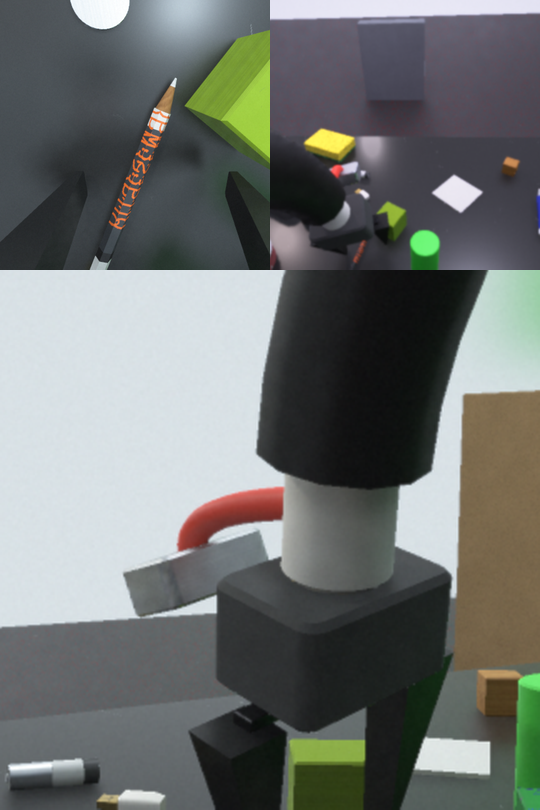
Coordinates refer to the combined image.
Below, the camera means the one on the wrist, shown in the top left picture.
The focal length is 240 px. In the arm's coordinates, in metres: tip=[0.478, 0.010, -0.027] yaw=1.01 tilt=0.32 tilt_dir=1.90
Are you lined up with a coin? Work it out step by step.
Coin: at (100, 9)
Going straight down, the gripper lands at: (152, 173)
Offset right in the picture ~ -0.024 m
Offset up in the picture ~ 0.081 m
Picture right, in the arm's axes = (cos(yaw), sin(yaw)) = (cos(1.01), sin(1.01)) = (0.532, 0.847)
Picture up, in the arm's axes = (-sin(yaw), cos(yaw)) = (-0.847, 0.532)
Move = offset right * picture right + offset up * picture up = -0.024 * (0.532, 0.847) + 0.081 * (-0.847, 0.532) = (-0.081, 0.023) m
Target = tip + move = (0.478, 0.010) + (-0.081, 0.023) = (0.397, 0.033) m
Length of the move = sqrt((-0.081)**2 + 0.023**2) = 0.084 m
Lined up (within 0.02 m)? 0.084 >= 0.02, so no
